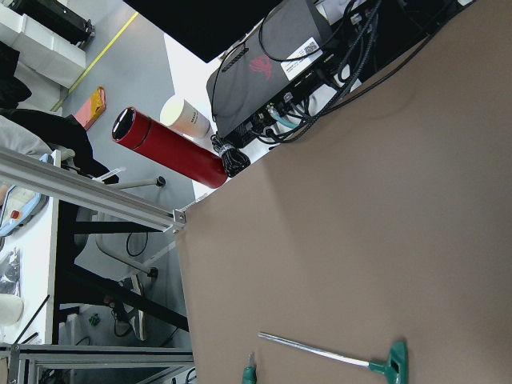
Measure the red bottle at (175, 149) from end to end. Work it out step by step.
Physical size ≈ 22.8 cm
Opposite edges: (116, 120), (226, 175)
Size in the image = sqrt((226 - 116)^2 + (175 - 120)^2) = 123 px
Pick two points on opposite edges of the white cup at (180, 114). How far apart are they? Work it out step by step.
Physical size ≈ 10.9 cm
Opposite edges: (163, 106), (209, 129)
Size in the image = sqrt((209 - 163)^2 + (129 - 106)^2) = 51 px
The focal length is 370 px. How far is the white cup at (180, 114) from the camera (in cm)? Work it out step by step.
Distance from the camera = focal length * physical size / size in the image = 370 * 10.9 / 51 = 79.1 cm
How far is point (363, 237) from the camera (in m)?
0.454
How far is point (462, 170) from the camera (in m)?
0.408
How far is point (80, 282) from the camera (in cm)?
127.4
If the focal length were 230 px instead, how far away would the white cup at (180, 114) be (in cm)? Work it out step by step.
Distance from the camera = focal length * physical size / size in the image = 230 * 10.9 / 51 = 49.2 cm
